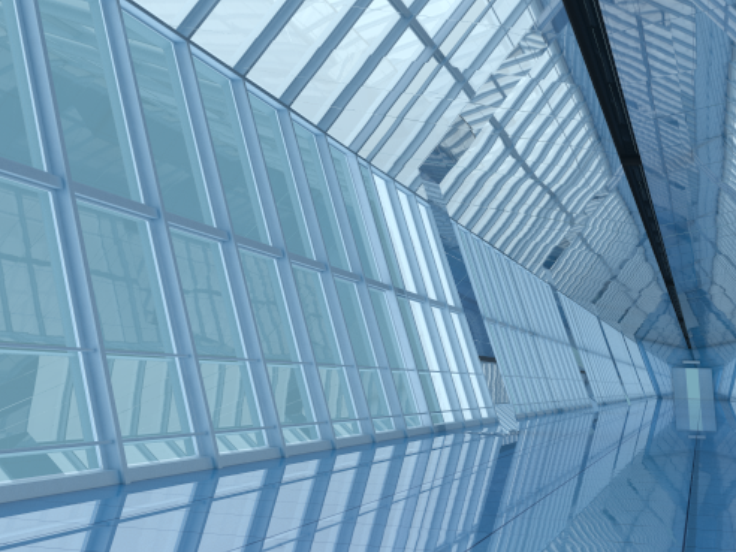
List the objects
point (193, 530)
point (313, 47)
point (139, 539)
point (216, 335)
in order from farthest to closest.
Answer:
1. point (216, 335)
2. point (313, 47)
3. point (193, 530)
4. point (139, 539)

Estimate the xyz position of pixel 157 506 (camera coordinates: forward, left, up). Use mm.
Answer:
(8378, 1320, -1389)

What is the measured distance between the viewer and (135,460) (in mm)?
31676

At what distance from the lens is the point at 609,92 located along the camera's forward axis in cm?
1330

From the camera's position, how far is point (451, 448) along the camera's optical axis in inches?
665

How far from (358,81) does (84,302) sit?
581 cm

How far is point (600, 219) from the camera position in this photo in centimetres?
2446

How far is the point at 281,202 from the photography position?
34.2 meters

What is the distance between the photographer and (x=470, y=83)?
13616 mm

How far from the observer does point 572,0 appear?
33.0 ft

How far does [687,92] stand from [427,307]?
9474 mm

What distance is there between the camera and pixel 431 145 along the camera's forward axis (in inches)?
754

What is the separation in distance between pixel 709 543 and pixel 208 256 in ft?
82.3

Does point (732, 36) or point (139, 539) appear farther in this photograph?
point (732, 36)

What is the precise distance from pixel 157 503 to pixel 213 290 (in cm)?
2314

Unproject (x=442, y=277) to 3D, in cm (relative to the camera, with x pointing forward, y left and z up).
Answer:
(2215, -123, 3)

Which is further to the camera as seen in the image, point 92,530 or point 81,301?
point 81,301

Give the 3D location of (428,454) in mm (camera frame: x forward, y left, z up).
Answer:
(15376, -652, -1915)

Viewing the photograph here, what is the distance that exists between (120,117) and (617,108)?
23668mm

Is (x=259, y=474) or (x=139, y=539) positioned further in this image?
(x=259, y=474)

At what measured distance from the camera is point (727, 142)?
1669 cm

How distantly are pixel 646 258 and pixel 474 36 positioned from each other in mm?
20098

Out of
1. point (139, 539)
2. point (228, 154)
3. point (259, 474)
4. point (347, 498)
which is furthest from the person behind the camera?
point (228, 154)
